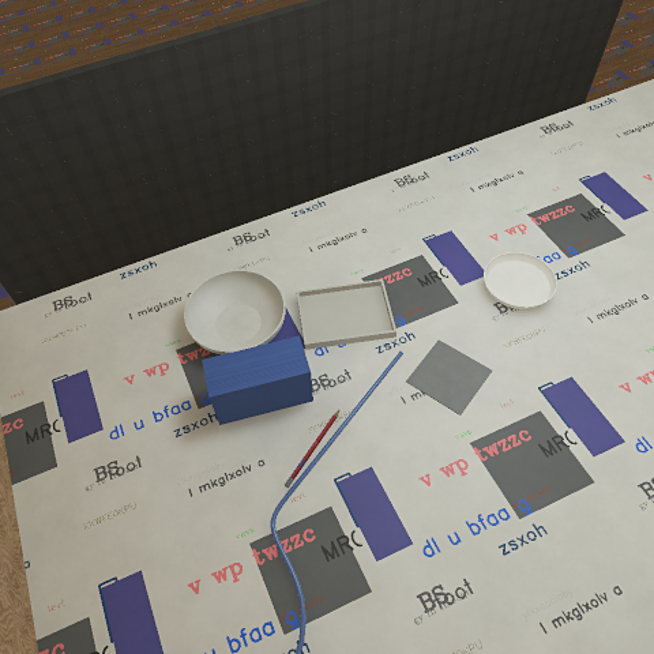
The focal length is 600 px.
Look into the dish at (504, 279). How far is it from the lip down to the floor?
About 13 millimeters
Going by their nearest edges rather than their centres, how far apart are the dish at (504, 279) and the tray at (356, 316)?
About 159 millimeters
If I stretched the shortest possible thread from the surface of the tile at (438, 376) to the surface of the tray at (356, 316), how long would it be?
About 56 millimeters
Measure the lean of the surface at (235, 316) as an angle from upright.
About 90°
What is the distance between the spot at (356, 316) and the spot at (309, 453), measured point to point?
About 244 millimeters
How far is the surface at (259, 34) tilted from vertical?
About 0°
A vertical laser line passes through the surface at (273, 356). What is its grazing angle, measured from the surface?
About 90°
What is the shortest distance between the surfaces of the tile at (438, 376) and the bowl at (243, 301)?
About 206 millimeters
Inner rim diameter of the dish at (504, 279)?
About 111 millimeters
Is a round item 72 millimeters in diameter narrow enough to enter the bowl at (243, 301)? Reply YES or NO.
YES
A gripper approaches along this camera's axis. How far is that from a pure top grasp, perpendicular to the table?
About 35°
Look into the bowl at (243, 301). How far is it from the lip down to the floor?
About 39 millimeters
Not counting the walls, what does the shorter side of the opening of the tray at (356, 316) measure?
About 99 millimeters
